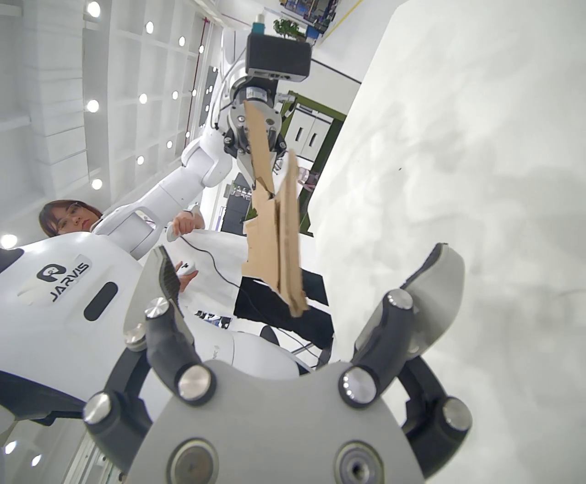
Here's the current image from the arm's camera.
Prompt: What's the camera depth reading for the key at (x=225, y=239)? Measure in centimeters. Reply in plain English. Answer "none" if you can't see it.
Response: none

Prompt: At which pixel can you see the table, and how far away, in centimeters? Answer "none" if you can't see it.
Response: (x=458, y=182), 23.9 cm

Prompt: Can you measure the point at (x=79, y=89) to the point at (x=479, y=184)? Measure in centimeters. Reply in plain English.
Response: The distance of the point at (x=79, y=89) from the point at (x=479, y=184) is about 540.9 cm.

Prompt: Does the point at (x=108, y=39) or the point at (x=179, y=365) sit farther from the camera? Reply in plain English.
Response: Between the point at (x=108, y=39) and the point at (x=179, y=365), the more distant from the lens is the point at (x=108, y=39).

